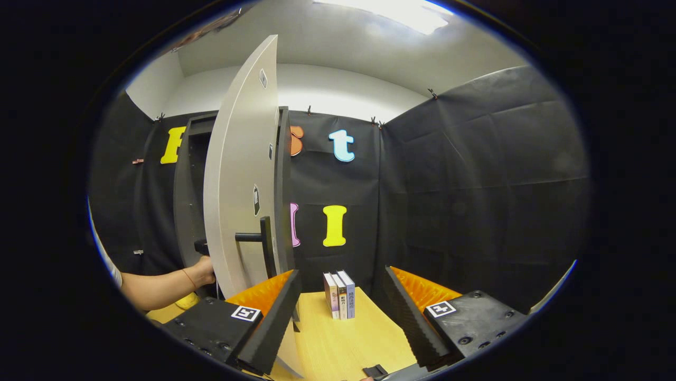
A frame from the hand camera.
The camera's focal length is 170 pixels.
Is the separation between the spot at pixel (341, 102) and the camera under 67 in? Yes or no?

yes

Estimate the distance from the camera to the spot at pixel (368, 118). A rough figure will do.

53 in

Tell which is farther away: the spot at pixel (309, 68) or the spot at pixel (322, 298).

the spot at pixel (309, 68)

Is the spot at pixel (363, 130) further back in the scene than the spot at pixel (309, 318)? Yes or no?

yes

Report the depth value at the spot at pixel (367, 151). A rough figure will do.

45 in

